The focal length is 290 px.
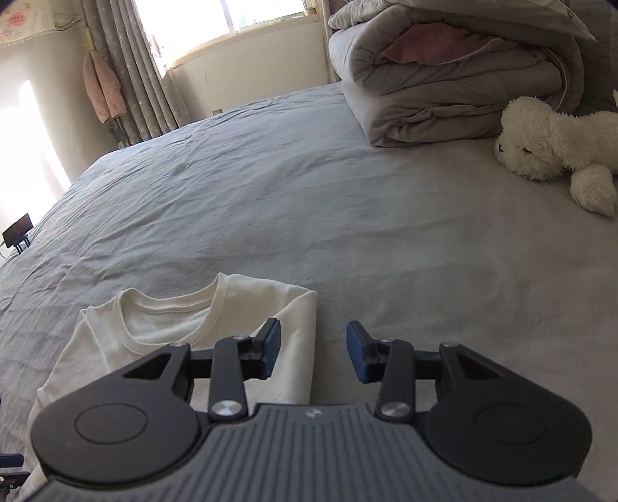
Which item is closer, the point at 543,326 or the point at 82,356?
the point at 543,326

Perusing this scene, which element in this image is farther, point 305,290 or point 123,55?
point 123,55

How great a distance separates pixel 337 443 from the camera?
46mm

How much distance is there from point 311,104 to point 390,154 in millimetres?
550

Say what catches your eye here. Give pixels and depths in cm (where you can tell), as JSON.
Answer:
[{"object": "wide bed", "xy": [270, 201], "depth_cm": 39.6}, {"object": "curtained window", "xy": [240, 15]}]

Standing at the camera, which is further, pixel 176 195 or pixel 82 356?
pixel 176 195

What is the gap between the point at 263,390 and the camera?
183 millimetres

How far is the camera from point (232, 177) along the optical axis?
0.513 m

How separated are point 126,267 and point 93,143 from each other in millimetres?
2421

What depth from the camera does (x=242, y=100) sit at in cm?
209.6

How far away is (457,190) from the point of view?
1.019 feet

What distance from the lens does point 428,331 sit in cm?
19.7

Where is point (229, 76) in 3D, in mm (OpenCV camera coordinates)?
(-676, -1475, 1958)

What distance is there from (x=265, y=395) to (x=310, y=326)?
62mm

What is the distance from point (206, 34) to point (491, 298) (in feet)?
8.686

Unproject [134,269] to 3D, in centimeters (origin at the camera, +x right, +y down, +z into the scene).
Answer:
(-25.5, 1.9, 35.7)

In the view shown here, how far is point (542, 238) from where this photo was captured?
0.221 metres

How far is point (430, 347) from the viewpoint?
187mm
